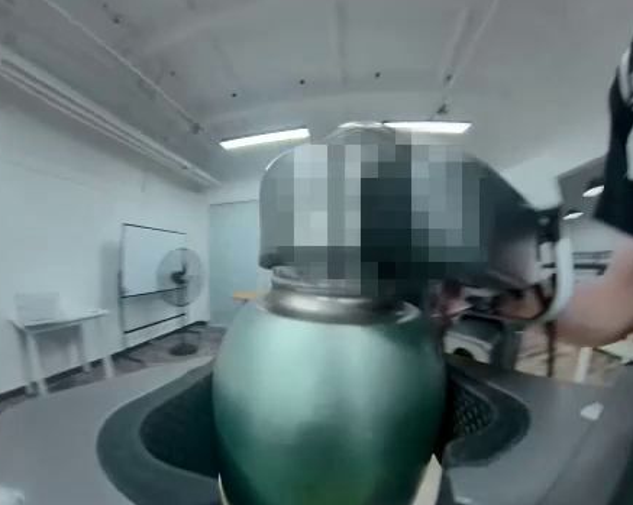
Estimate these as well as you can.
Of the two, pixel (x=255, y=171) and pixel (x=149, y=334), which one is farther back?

Pixel (x=255, y=171).

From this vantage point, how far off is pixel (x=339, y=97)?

2.62 m.

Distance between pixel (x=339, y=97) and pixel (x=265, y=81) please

1.07 m.

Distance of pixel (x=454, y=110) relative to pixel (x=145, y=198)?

5.02 m.

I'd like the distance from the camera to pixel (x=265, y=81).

2.56 m.

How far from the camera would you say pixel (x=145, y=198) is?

2.67 m.

